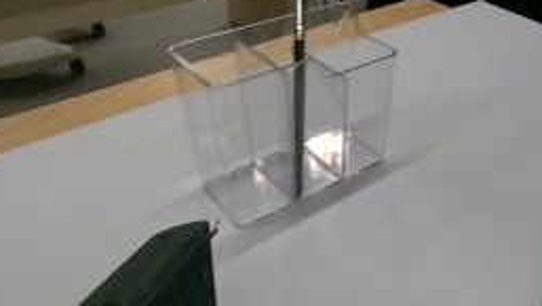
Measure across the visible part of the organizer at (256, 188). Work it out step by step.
Real size ≈ 11.5 cm
Edge pixels: (273, 19), (318, 192)
Size in the image = √((318 − 273)² + (192 − 19)²) = 179 px
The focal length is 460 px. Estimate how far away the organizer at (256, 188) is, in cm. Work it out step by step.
Distance = focal length × real size ÷ size in the image = 460 × 11.5 ÷ 179 = 29.6 cm
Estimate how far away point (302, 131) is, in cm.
27.5
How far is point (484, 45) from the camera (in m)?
0.498
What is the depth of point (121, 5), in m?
1.286
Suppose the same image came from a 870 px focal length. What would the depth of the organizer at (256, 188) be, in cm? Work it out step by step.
Distance = focal length × real size ÷ size in the image = 870 × 11.5 ÷ 179 = 55.9 cm
